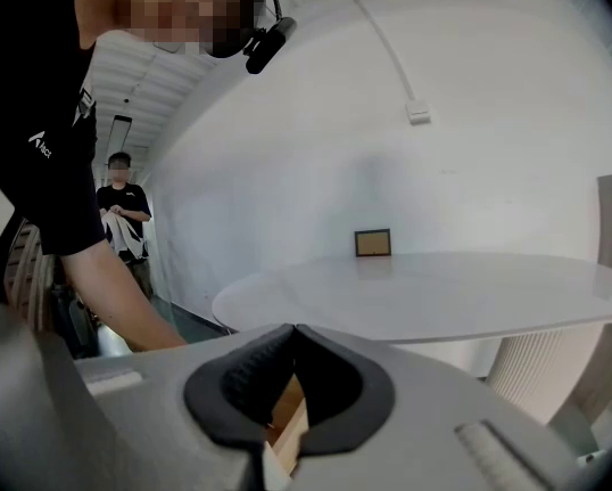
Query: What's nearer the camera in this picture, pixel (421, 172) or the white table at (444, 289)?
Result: the white table at (444, 289)
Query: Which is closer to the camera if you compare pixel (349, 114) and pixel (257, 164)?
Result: pixel (349, 114)
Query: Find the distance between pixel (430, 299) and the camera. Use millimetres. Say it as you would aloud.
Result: three hundred twelve millimetres
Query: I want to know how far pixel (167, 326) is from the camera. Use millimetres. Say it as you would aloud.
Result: two hundred seventeen millimetres
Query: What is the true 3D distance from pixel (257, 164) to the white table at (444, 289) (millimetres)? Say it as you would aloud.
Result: one thousand one hundred nine millimetres
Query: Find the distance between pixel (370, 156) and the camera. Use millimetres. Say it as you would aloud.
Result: seven hundred one millimetres
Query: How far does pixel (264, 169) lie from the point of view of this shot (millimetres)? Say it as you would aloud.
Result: nine hundred eighty-five millimetres
